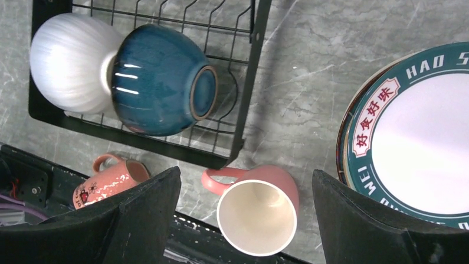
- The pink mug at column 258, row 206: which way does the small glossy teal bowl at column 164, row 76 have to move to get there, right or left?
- right
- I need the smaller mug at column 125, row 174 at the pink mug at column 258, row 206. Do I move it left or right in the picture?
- right
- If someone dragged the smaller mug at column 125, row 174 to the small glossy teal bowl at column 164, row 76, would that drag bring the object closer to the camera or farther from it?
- closer
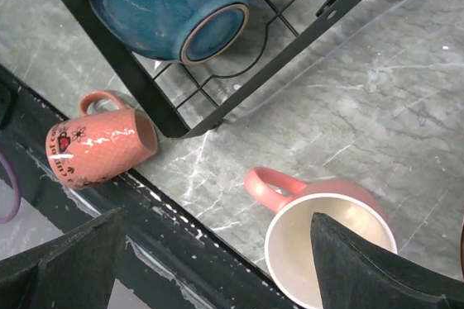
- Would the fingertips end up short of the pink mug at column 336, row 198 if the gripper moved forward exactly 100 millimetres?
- nope
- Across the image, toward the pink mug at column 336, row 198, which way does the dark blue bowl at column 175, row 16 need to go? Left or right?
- right
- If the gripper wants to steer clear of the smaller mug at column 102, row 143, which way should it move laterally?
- right
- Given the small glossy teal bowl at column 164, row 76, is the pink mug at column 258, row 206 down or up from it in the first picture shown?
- down
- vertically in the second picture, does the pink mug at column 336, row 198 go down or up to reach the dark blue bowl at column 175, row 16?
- up
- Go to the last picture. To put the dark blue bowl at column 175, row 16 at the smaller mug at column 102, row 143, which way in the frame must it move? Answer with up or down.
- down
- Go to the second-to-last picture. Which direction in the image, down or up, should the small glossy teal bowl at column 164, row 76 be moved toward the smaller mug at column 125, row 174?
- down
